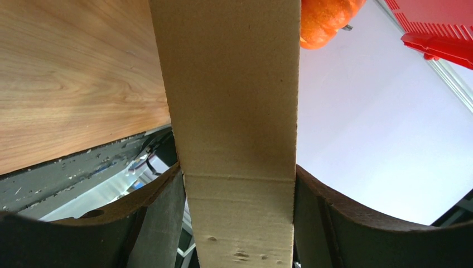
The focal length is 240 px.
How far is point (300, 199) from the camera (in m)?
0.113
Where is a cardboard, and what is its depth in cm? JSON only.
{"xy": [227, 40], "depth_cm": 9.2}
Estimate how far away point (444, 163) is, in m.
0.895
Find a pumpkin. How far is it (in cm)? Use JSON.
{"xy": [327, 15], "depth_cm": 56.9}
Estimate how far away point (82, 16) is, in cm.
11.2
